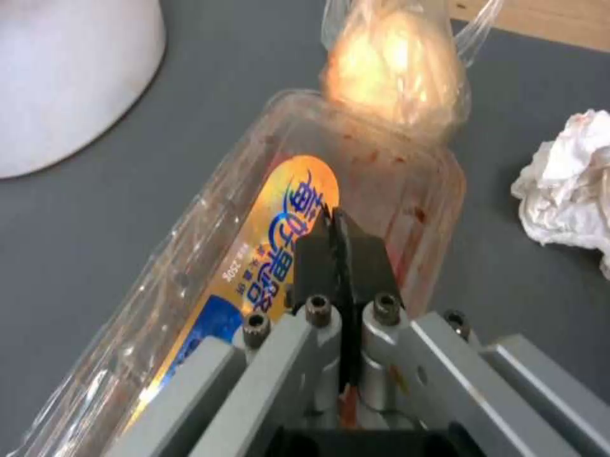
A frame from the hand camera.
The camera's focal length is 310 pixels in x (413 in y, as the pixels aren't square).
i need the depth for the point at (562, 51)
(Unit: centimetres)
20.6 centimetres
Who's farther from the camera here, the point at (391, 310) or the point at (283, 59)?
the point at (283, 59)
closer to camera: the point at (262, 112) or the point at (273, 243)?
the point at (273, 243)
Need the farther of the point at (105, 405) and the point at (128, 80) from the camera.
the point at (128, 80)
